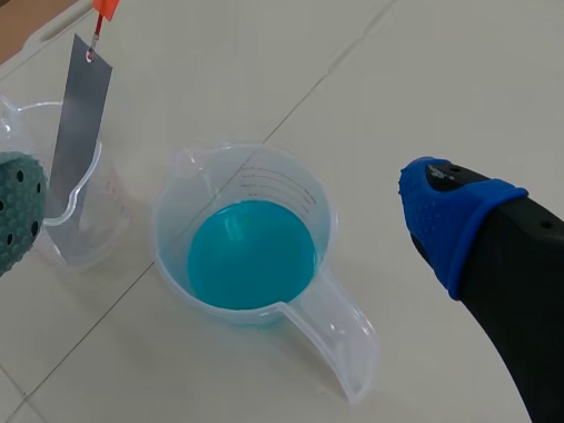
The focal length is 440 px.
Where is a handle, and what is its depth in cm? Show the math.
Position in the image: (325, 313)
Edge pixels: (320, 350), (364, 317)
Span in the image = sqrt((364 - 320)^2 + (350 - 317)^2) = 55 px
True span ≈ 2.6 cm
Distance = focal length * true span / span in the image = 440 * 2.6 / 55 = 20.8 cm
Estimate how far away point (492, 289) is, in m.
0.084
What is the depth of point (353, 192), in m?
0.319
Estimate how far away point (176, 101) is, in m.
0.382
